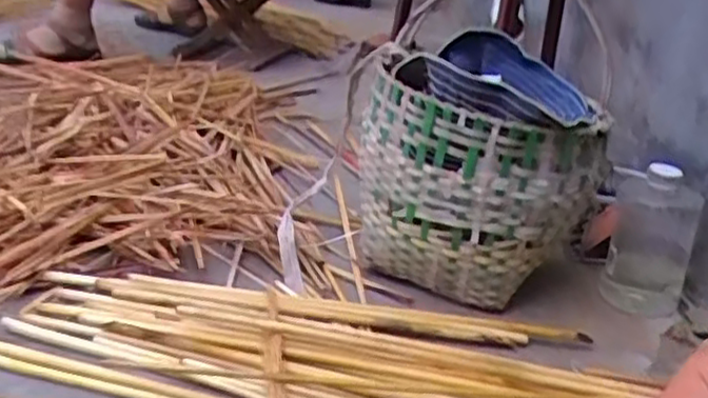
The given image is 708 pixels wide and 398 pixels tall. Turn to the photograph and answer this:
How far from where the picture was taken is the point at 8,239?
2.898ft

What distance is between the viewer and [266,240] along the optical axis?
0.90 m

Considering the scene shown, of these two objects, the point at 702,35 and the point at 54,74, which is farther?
the point at 54,74

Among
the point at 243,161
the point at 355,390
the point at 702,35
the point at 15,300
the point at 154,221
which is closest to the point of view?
the point at 355,390

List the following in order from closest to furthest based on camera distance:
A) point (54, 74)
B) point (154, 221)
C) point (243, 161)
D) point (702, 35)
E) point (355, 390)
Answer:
point (355, 390) < point (154, 221) < point (702, 35) < point (243, 161) < point (54, 74)

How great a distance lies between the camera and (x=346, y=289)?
0.94 meters

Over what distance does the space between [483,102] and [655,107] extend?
0.46 meters

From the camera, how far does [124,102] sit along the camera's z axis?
1265mm

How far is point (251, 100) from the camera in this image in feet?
4.77

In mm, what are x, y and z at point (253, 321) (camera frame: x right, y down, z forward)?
(-107, 130, 792)

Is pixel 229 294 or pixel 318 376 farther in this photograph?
pixel 229 294

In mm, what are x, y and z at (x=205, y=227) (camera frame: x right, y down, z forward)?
(-182, 36, 919)

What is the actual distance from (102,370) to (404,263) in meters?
0.37

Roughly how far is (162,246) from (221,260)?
0.08 m

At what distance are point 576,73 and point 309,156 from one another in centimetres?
65.7

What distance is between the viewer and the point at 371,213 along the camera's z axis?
3.033 feet

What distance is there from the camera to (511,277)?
896mm

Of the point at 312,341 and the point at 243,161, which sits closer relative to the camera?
the point at 312,341

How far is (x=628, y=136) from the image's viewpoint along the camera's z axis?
1209mm

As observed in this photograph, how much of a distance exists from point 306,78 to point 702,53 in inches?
43.33

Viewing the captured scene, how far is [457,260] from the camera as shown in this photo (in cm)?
87.6

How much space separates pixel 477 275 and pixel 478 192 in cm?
11.1

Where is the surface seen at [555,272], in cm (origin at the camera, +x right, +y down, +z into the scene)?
(28.0, 10.2, 103.7)
